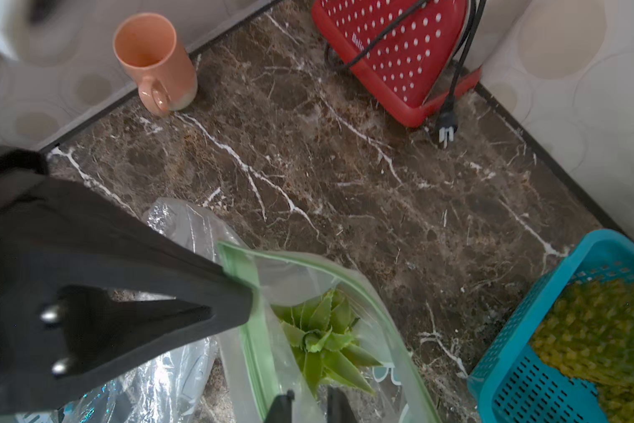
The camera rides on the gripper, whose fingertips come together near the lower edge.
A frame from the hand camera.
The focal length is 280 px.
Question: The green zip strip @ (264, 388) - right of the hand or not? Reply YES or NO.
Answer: NO.

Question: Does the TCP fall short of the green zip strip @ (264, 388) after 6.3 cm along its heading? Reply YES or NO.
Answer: NO.

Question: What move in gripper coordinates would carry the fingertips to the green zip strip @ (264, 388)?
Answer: Left 2.1 cm, down 2.5 cm, forward 2.7 cm.

